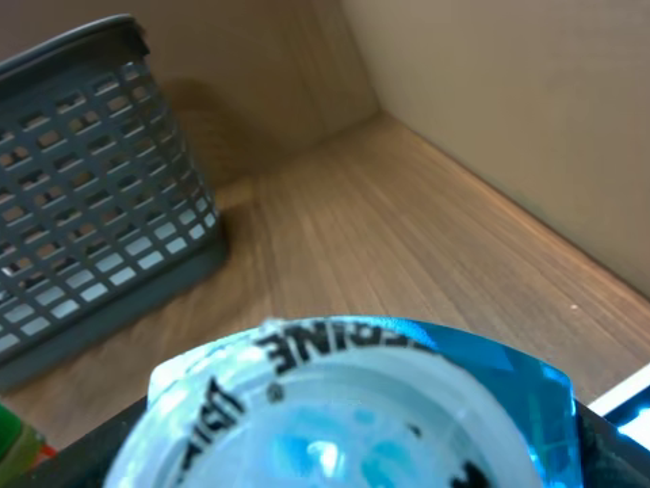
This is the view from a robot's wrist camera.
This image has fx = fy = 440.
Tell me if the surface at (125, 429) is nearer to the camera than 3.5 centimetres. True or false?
False.
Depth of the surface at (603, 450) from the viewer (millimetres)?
Depth: 64 millimetres.
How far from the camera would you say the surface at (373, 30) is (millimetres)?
Looks like 642 millimetres.
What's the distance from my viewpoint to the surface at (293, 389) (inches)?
The depth is 2.5 inches.
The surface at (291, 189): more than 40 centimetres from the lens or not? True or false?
True.
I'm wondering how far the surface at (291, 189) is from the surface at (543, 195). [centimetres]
Best guess: 41.4 centimetres.
